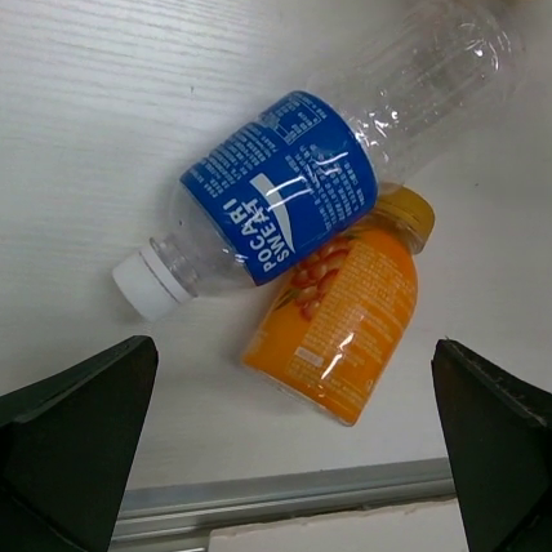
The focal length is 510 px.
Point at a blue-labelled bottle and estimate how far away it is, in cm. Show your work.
Pixel: (301, 172)
Endpoints: (279, 101), (361, 215)
Span in pixels = √((361 − 279)² + (215 − 101)²) = 140 px
Real span ≈ 5.9 cm
Distance = focal length × real span ÷ span in pixels = 510 × 5.9 ÷ 140 = 21.5 cm
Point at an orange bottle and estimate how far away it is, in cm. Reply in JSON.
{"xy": [326, 338], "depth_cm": 21.8}
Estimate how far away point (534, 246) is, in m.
0.33
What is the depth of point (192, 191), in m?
0.20
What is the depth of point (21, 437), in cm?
8.3
